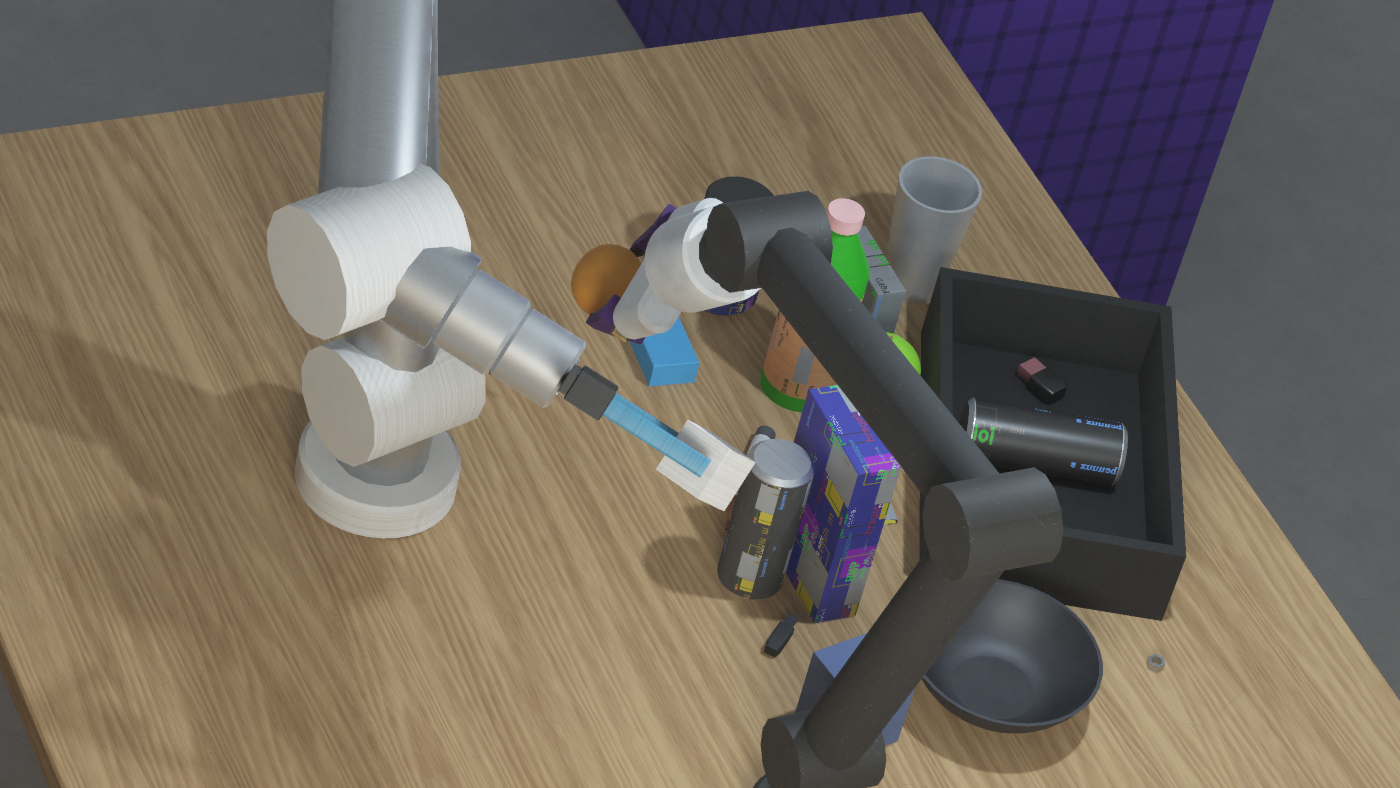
distance camera to point (1107, 298): 11.5 feet
point (1108, 30) depth value: 13.8 feet
estimated depth of the nut at (1156, 660): 10.9 feet
farther from viewpoint point (1078, 108) vs the plug at (1042, 381): Point (1078, 108)
point (1107, 298) ↔ the nut at (1156, 660) distance: 1.2 feet
point (178, 260) z-depth: 11.3 feet
farther from viewpoint point (1338, 251) vs the box at (839, 505): Point (1338, 251)
point (358, 136) camera range: 9.5 feet
